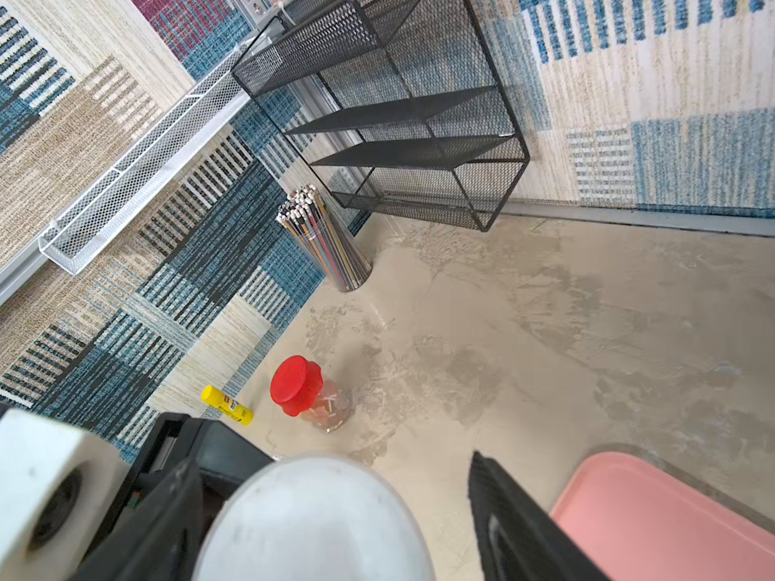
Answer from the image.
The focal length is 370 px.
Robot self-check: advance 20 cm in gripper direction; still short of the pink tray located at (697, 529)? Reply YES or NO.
NO
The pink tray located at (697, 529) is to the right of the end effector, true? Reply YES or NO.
YES
